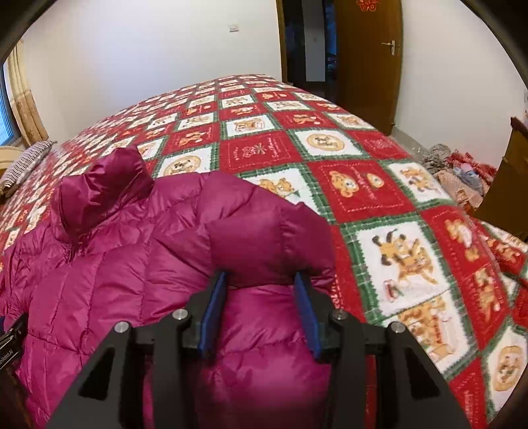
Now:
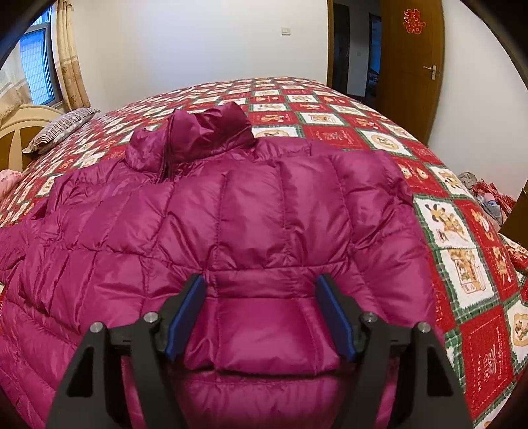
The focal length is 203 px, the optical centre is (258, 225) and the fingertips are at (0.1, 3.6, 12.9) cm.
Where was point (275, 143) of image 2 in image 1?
[166, 190]
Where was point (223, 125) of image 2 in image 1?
[110, 181]
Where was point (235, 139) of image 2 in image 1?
[128, 192]
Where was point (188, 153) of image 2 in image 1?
[83, 224]
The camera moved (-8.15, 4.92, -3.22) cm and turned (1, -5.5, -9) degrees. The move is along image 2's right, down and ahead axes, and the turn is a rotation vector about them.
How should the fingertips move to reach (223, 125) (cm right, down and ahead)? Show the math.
In image 1: (110, 181)
Lens distortion: too large to triangulate
Depth by eye ≈ 19.9 cm
Right of the camera ≈ -3.8 cm
Down from the camera ≈ -10.9 cm
Offset = (right, down, depth) − fingertips = (-3.8, -10.9, 19.9) − (0.1, 3.6, 12.9) = (-3.9, -14.5, 7.0) cm
Would closing now pinch that exact spot? no
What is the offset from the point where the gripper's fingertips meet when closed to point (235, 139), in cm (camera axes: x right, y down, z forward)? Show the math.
In image 1: (128, 192)
Lens distortion: too large to triangulate
Depth by eye ≈ 21.3 cm
Right of the camera ≈ -2.5 cm
Down from the camera ≈ -9.6 cm
Offset = (right, down, depth) − fingertips = (-2.5, -9.6, 21.3) − (0.1, 3.6, 12.9) = (-2.6, -13.2, 8.4) cm
Would closing now pinch that exact spot? no
